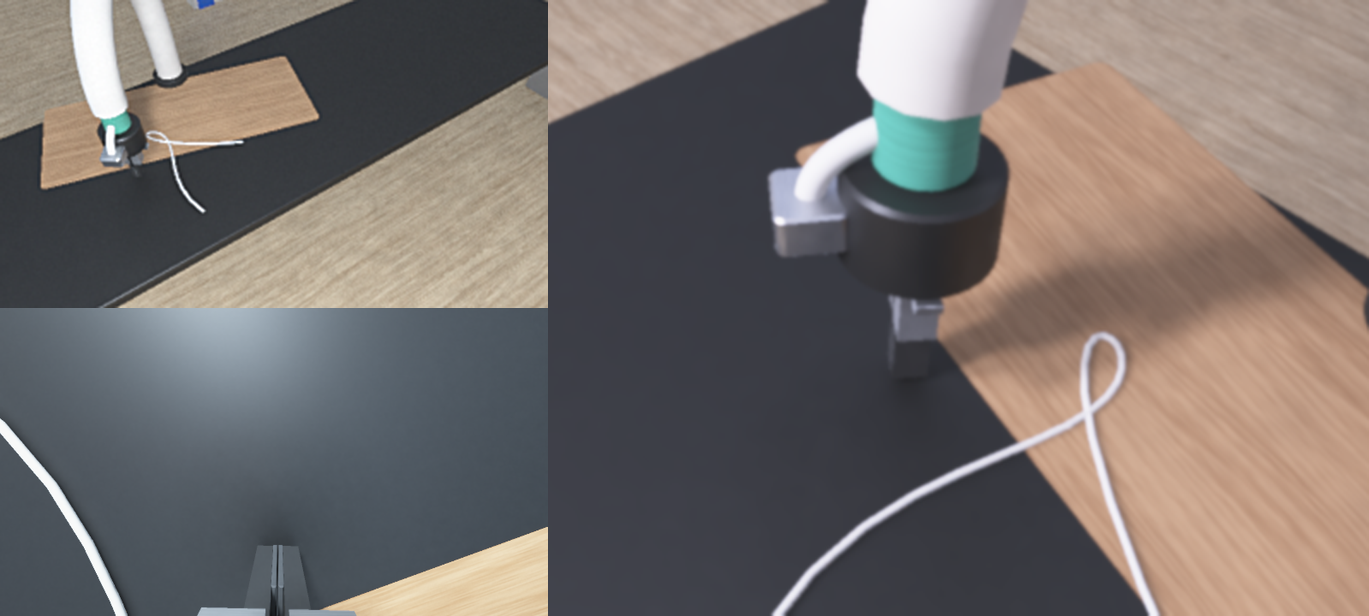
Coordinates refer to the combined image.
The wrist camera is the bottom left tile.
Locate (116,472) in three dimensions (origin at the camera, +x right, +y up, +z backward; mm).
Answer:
(-71, -5, -106)

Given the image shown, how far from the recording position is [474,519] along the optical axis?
0.338 feet

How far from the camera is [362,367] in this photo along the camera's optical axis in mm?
101

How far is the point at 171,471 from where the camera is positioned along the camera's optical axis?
0.105 m

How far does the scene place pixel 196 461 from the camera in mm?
105

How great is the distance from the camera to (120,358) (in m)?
0.104

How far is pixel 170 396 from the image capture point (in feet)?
0.341

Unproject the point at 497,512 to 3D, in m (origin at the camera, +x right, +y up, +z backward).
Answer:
(0.098, -0.022, -0.103)

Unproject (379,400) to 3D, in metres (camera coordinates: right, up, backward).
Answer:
(0.046, 0.027, -0.102)

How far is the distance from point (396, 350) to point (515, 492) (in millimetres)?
81

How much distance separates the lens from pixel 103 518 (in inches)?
4.23

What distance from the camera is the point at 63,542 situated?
10.8cm

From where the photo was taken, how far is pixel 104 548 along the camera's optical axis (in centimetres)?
10.8
